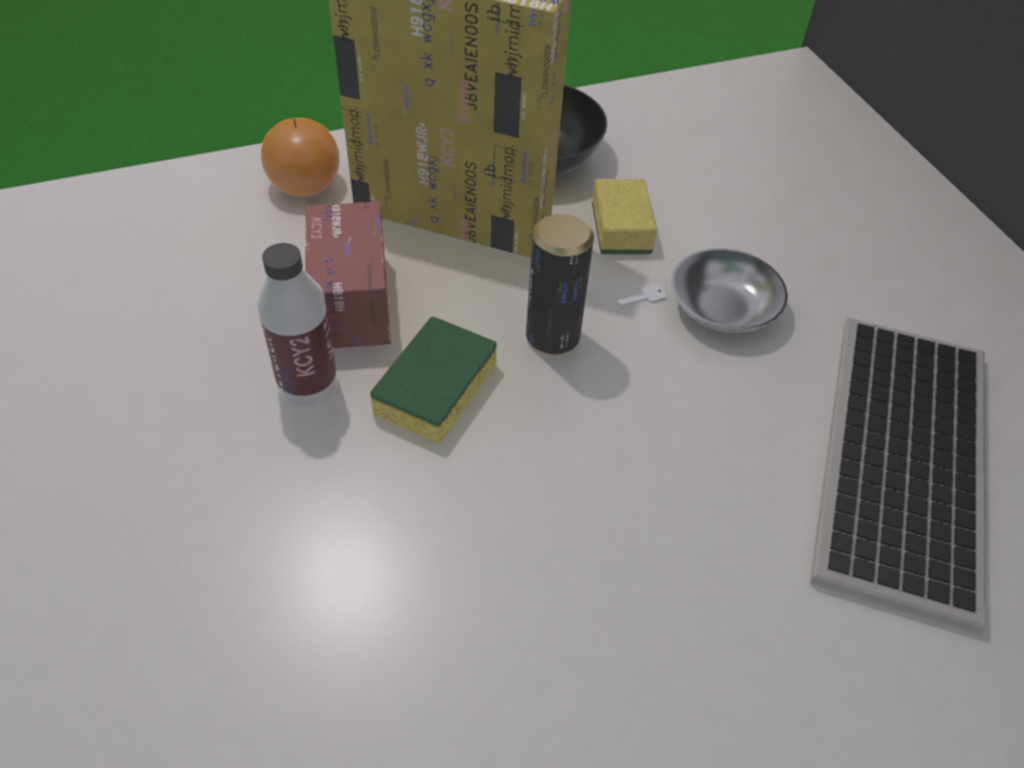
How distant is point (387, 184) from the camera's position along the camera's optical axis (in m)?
0.952

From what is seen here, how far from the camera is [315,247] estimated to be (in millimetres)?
849

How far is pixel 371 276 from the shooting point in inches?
32.55

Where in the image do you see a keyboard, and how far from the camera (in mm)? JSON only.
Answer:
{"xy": [906, 477], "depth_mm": 780}

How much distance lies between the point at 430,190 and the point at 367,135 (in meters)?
0.082

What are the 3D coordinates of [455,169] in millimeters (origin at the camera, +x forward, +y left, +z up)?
(907, 56, 212)

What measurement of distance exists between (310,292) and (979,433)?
1.947 feet

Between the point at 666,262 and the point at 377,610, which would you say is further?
the point at 666,262

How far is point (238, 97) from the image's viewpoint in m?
2.772

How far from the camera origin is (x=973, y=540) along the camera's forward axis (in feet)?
2.425

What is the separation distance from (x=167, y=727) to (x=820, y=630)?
0.482m

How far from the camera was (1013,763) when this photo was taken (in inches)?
25.32

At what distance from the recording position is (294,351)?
76.6 centimetres

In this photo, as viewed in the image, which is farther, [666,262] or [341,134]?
[341,134]

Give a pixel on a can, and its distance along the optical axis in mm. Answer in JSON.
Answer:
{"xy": [558, 283], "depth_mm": 797}

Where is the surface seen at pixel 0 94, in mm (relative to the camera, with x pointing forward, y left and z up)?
(2736, 1523, 862)

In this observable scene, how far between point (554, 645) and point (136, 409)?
1.387ft

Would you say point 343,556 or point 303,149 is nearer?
point 343,556

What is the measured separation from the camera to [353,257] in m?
0.842
